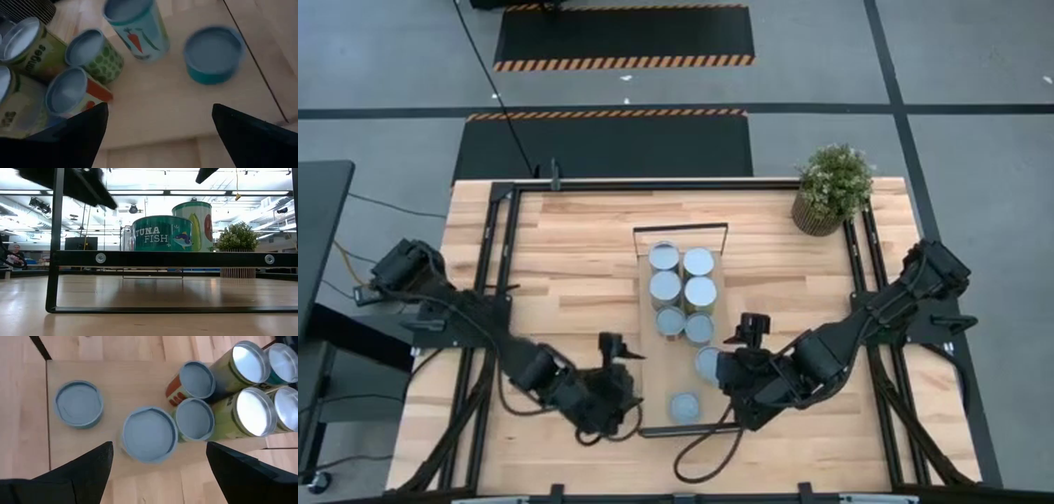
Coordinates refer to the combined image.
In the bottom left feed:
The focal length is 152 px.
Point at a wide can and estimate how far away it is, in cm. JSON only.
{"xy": [149, 433], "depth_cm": 16.9}
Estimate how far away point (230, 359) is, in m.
0.213
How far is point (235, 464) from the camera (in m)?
0.077
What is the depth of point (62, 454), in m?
0.207
